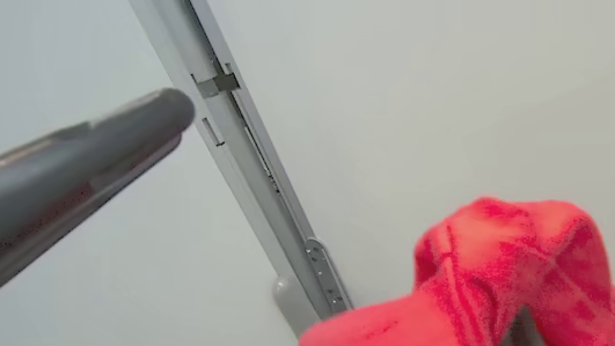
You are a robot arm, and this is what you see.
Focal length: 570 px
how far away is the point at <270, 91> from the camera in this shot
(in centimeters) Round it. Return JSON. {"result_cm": 79}
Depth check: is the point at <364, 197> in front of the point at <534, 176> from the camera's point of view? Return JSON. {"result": false}
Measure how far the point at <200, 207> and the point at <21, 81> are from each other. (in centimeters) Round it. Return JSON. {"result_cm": 21}
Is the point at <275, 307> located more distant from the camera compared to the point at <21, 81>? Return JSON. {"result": true}
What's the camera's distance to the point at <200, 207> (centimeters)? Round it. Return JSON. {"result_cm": 70}
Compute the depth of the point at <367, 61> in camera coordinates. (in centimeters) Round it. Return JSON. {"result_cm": 68}
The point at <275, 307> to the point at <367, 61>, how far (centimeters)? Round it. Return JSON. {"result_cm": 33}
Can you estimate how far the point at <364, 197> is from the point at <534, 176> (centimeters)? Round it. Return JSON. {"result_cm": 24}
